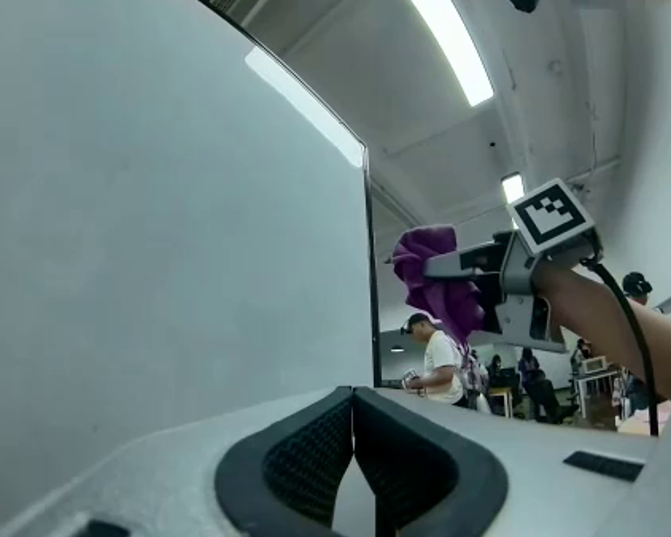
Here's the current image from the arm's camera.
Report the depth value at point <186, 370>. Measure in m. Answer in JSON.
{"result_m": 0.17}
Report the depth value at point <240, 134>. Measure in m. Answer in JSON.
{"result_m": 0.28}
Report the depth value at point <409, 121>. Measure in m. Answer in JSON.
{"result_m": 2.12}
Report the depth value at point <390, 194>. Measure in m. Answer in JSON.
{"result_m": 2.98}
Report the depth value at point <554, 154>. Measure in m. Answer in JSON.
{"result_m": 2.04}
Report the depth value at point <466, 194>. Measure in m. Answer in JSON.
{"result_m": 2.94}
